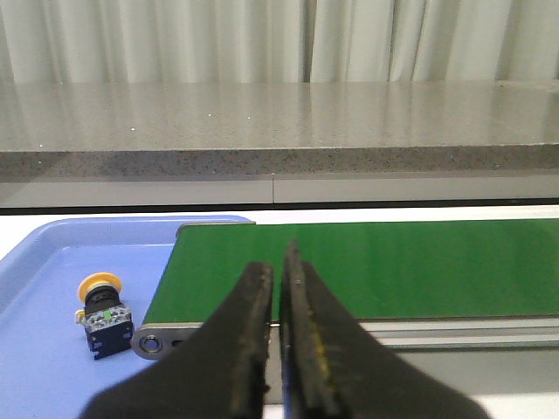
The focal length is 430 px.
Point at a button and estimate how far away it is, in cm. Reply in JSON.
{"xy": [102, 310], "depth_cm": 36.7}
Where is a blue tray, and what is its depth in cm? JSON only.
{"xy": [39, 288], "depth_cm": 44.7}
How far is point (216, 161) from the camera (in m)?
0.59
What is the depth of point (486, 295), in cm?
32.2
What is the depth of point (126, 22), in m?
0.97
